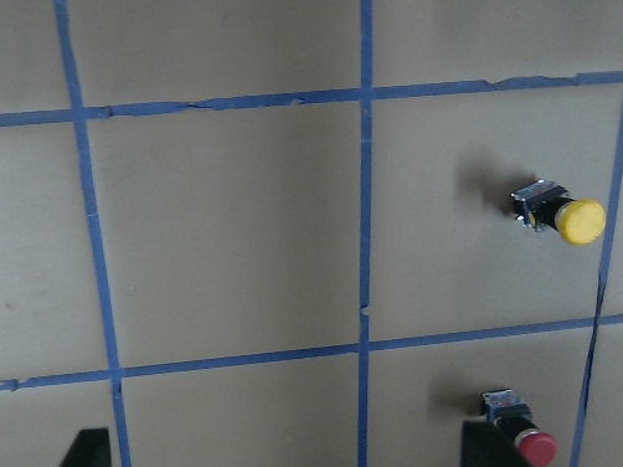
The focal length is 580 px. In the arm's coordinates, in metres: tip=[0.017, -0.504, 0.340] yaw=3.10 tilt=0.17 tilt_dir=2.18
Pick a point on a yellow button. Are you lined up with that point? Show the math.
Yellow button: at (580, 220)
Spot straight below the gripper: (212, 200)
Offset right in the picture ≈ 0.291 m
Offset up in the picture ≈ -0.017 m
Picture right, in the arm's axes = (cos(yaw), sin(yaw)) = (cos(3.10), sin(3.10)) = (-0.999, 0.042)
Picture up, in the arm's axes = (-sin(yaw), cos(yaw)) = (-0.042, -0.999)
Move = offset right × picture right + offset up × picture up = 0.291 × (-0.999, 0.042) + (-0.017) × (-0.042, -0.999) = (-0.290, 0.029) m
Goal = tip + move = (0.017, -0.504) + (-0.290, 0.029) = (-0.273, -0.475) m
Distance to move = √((-0.290)² + 0.029²) = 0.291 m
Lined up (within 0.02 m)? 0.291 ≥ 0.02, so no
